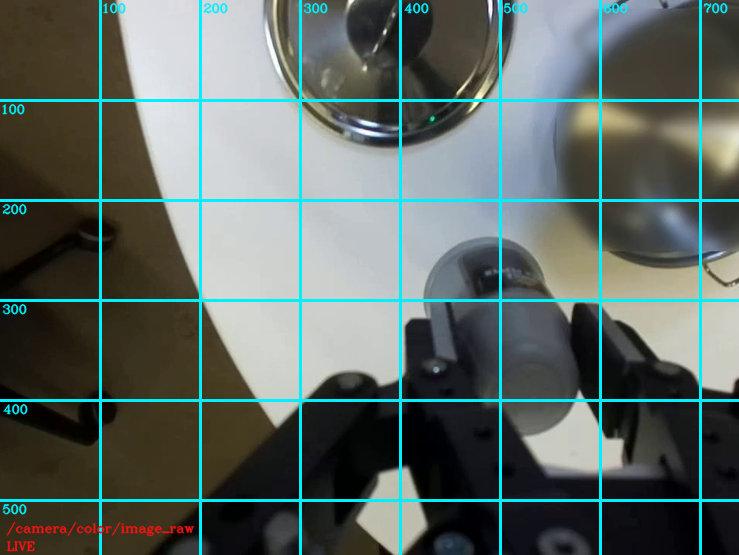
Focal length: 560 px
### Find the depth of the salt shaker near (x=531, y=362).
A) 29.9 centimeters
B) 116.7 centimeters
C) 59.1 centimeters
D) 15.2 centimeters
D

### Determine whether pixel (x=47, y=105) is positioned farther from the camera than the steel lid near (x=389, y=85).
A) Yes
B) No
A

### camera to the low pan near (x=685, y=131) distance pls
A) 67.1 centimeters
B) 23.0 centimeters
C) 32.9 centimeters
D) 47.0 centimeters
B

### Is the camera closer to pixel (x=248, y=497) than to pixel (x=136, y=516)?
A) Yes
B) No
A

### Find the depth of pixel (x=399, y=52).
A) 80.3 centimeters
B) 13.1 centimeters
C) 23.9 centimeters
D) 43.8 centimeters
C

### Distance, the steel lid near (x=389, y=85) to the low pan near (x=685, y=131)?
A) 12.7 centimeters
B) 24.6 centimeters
A

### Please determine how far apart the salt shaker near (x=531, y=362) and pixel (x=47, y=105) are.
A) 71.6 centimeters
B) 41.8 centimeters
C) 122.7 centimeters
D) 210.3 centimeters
C

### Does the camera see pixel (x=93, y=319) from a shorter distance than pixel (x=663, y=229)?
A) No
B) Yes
A

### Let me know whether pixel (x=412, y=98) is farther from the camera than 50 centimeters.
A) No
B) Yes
A

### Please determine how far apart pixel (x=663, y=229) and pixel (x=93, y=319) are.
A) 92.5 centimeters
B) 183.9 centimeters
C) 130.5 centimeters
C

